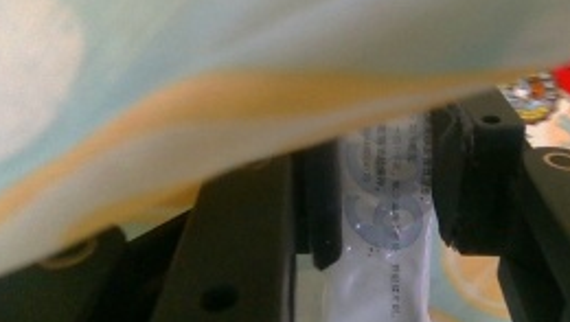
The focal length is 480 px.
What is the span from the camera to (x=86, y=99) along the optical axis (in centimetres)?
10.9

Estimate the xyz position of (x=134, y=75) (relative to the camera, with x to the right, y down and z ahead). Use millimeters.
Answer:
(-32, -18, 106)

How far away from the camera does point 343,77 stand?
93 millimetres

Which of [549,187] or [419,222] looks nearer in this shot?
[549,187]

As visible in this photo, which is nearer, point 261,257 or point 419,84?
point 261,257

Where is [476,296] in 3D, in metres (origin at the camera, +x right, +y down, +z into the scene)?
(0.051, 0.036, 0.121)

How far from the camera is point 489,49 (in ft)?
0.31

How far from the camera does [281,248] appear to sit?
0.203 feet

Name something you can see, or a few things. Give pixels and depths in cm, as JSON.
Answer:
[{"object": "white printed packet", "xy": [378, 312], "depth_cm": 9.7}]

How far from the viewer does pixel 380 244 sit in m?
0.10

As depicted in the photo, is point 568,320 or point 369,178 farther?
point 369,178

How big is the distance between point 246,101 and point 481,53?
1.97 inches

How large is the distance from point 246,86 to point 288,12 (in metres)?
0.02

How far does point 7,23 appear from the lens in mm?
114

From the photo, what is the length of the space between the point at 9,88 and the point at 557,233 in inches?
4.41

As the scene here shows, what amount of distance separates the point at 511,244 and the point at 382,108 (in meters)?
0.04

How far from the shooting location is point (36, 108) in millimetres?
110

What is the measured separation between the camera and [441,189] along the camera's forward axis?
89mm
